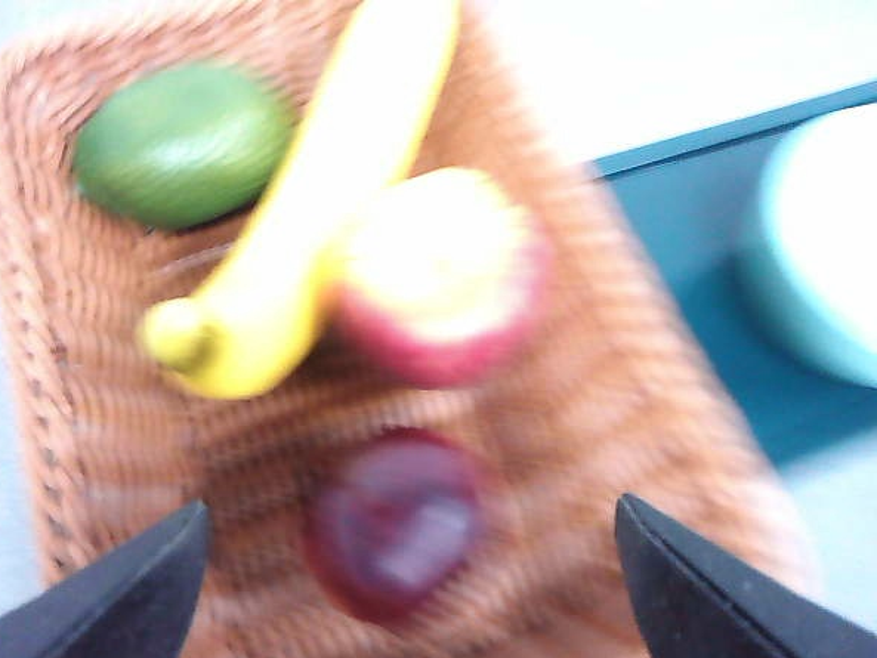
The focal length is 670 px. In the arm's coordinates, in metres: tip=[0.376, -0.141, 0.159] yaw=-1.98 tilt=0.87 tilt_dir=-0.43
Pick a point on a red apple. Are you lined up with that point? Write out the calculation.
Red apple: pixel (441, 281)
Going straight down, the gripper lands at: (413, 588)
Error right in the image ~ 0.009 m
Error up in the image ~ 0.086 m
Image right, in the arm's axes = (cos(yaw), sin(yaw)) = (cos(-1.98), sin(-1.98)) = (-0.398, -0.917)
Image up, in the arm's axes = (-sin(yaw), cos(yaw)) = (0.917, -0.398)
Move = error right * image right + error up * image up = 0.009 * (-0.398, -0.917) + 0.086 * (0.917, -0.398) = (0.075, -0.042) m
New position = tip + move = (0.376, -0.141) + (0.075, -0.042) = (0.451, -0.183) m
Length of the move = sqrt(0.075**2 + (-0.042)**2) = 0.086 m
Lined up (within 0.02 m)? 0.086 >= 0.02, so no
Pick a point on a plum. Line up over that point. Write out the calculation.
Plum: pixel (395, 521)
Going straight down, the gripper lands at: (413, 588)
Error right in the image ~ -0.005 m
Error up in the image ~ 0.016 m
Image right, in the arm's axes = (cos(yaw), sin(yaw)) = (cos(-1.98), sin(-1.98)) = (-0.398, -0.917)
Image up, in the arm's axes = (-sin(yaw), cos(yaw)) = (0.917, -0.398)
Move = error right * image right + error up * image up = -0.005 * (-0.398, -0.917) + 0.016 * (0.917, -0.398) = (0.017, -0.002) m
New position = tip + move = (0.376, -0.141) + (0.017, -0.002) = (0.393, -0.143) m
Length of the move = sqrt(0.017**2 + (-0.002)**2) = 0.017 m
Lined up to begin with (within 0.02 m)? 0.017 < 0.02, so yes
